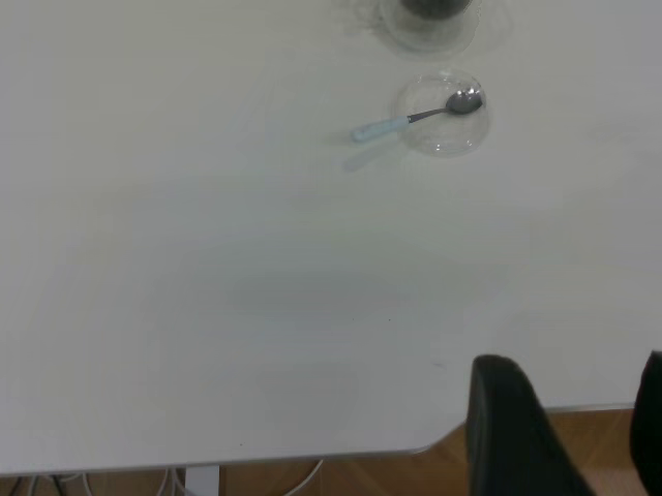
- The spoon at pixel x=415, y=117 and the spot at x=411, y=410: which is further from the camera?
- the spoon at pixel x=415, y=117
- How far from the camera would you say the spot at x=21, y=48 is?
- 58.3 centimetres
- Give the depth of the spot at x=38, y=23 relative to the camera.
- 59.7 centimetres
